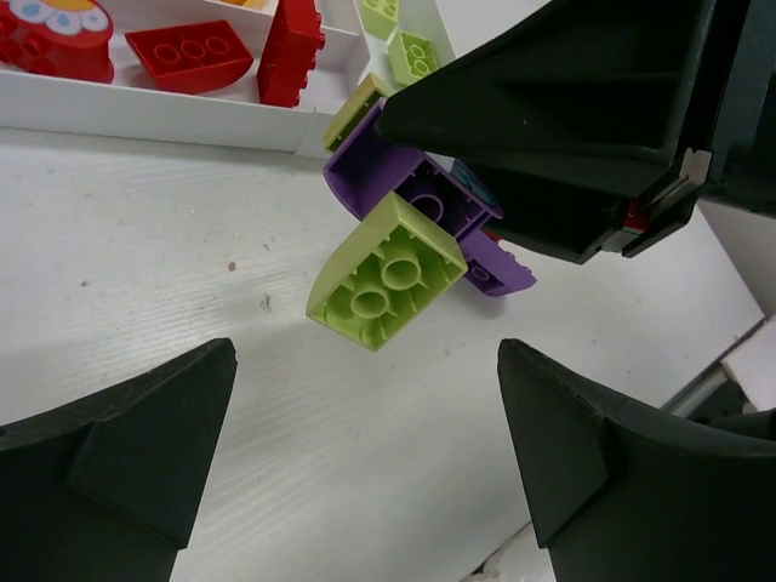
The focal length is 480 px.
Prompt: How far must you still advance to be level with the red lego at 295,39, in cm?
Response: 19.3cm.

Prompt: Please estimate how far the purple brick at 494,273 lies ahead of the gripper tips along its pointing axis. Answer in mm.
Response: 132mm.

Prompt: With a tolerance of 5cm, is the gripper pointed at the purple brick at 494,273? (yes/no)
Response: No.

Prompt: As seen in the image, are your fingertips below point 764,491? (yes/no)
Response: No.

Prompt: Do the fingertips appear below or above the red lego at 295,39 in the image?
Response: Below.

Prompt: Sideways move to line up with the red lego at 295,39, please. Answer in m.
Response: 0.046m left.

